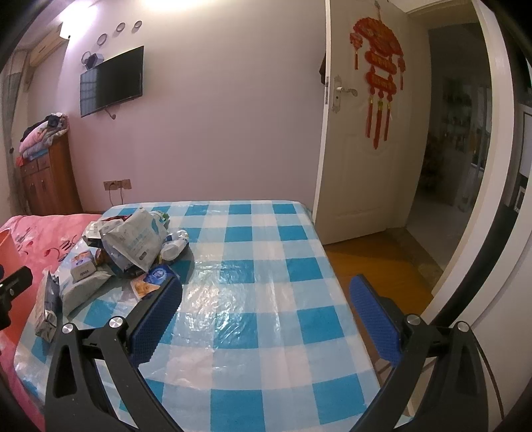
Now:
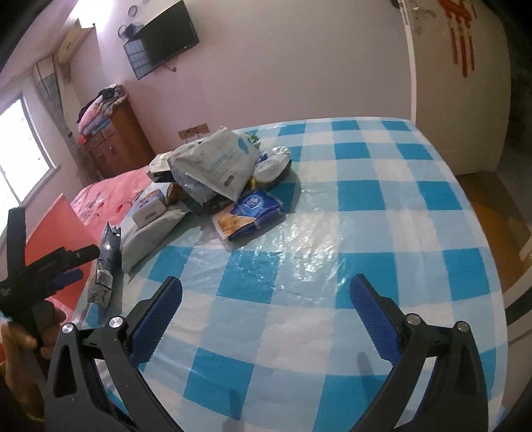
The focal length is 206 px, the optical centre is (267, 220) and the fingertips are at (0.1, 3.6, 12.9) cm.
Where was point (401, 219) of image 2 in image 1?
[265, 289]
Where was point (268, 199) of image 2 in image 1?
[170, 273]
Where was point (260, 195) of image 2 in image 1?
[164, 269]
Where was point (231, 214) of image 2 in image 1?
[144, 281]
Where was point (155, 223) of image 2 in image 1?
[88, 280]
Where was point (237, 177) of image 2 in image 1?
[148, 253]
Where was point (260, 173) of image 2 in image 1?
[165, 252]
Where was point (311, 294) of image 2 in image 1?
[197, 339]
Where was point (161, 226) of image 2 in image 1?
[92, 283]
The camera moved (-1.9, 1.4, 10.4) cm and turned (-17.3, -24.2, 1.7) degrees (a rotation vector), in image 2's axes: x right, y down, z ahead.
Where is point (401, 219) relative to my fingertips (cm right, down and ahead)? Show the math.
In image 1: (265, 289)
Lens distortion: too large to triangulate
Depth by eye: about 19.1 cm
Right of the camera: about 14.6 cm
Down from the camera: about -0.1 cm
From the fingertips = (right, down, depth) - fingertips = (14.6, -0.1, 19.1) - (0.1, 3.6, 12.9) = (14.5, -3.7, 6.2) cm
Between the fingers? no
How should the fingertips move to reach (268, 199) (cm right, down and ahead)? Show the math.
In image 1: (170, 273)
Lens distortion: too large to triangulate
Depth by eye: about 24.5 cm
Right of the camera = (x - centre x) * depth / focal length = (268 - 267) * 24.5 / 206 = 0.1 cm
Down from the camera = (y - centre y) * depth / focal length = (199 - 220) * 24.5 / 206 = -2.5 cm
From the fingertips = (right, down, depth) - fingertips = (0.1, -2.5, 24.5) - (0.1, 3.6, 12.9) = (0.0, -6.1, 11.6) cm
Between the fingers? no
